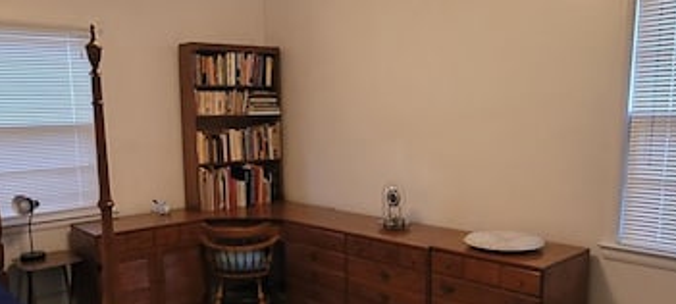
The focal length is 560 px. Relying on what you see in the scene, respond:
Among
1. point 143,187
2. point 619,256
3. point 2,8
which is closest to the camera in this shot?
point 619,256

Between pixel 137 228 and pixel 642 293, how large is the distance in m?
2.73

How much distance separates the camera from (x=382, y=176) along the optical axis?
3.65 meters

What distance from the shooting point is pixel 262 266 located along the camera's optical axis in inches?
136

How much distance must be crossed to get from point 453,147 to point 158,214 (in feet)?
6.65

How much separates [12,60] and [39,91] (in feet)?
0.75

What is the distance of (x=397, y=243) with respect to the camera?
295 centimetres

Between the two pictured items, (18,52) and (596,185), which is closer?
(596,185)

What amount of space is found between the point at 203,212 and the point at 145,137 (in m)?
0.66

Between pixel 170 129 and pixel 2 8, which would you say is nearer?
pixel 2 8

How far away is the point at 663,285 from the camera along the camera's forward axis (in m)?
2.49

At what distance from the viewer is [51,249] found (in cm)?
347

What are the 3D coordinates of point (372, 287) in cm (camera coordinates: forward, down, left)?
(309, 76, -19)

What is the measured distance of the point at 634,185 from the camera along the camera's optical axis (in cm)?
259

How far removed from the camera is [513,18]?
293 centimetres

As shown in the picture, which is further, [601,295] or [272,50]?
[272,50]

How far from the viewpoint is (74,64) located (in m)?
3.57

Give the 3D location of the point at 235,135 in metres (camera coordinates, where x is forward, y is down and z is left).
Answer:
(4.10, -0.11, 0.76)

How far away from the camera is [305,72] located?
4.13 meters

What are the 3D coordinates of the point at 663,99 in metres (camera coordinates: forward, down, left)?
(2.49, -0.22, -1.37)

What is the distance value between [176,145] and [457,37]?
2081mm

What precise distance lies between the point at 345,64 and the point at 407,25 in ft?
1.85

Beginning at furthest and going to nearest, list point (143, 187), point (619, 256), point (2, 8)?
point (143, 187), point (2, 8), point (619, 256)
